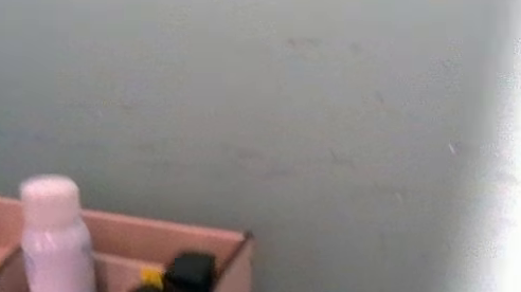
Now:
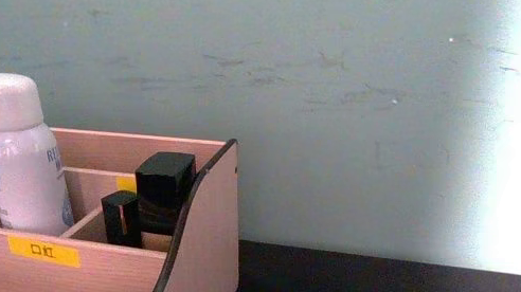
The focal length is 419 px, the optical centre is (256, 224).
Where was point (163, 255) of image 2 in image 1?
out of view
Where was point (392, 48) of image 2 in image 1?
[397, 151]
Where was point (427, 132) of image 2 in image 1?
[430, 227]
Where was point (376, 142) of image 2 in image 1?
[382, 233]
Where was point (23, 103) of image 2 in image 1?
[66, 205]
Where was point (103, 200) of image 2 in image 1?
out of view
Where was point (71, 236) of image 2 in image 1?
out of view
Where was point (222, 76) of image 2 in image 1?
[241, 167]
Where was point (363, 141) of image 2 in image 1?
[370, 231]
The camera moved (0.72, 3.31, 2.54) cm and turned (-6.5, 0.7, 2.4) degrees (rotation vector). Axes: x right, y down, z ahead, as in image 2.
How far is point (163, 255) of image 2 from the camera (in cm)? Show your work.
Same point in image 1: out of view, so can't triangulate
Depth ≈ 23.5 cm
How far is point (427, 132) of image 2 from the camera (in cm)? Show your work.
Same point in image 1: (430, 227)
Lens distortion: small
With the camera's turn undone = (430, 227) rotated by (6.5, -0.7, -2.4) degrees = (424, 172)
Shift in y = 172 - 132 = 40 px
Pixels from centre = 172 - 224 = -52 px
Depth = (focal length * move down - pixels from centre * move ahead) / shift = (419 * 3.31 - (-52) * 2.54) / 40 = (1386.89 - (-132.08)) / 40 = 1518.97 / 40 = 38.0 cm
